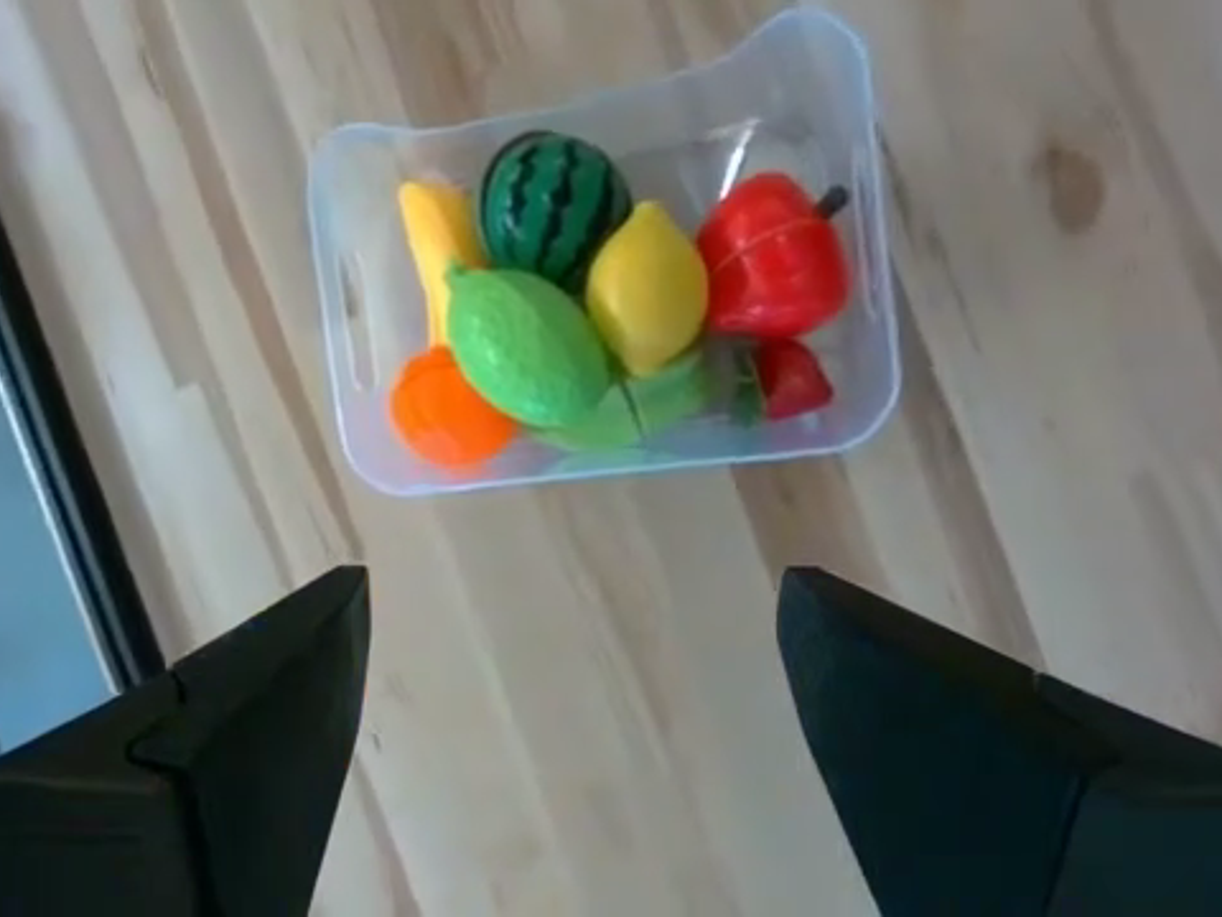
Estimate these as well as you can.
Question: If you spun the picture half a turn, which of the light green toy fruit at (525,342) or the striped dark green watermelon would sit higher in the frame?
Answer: the light green toy fruit

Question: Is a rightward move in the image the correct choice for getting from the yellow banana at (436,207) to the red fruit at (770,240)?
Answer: yes

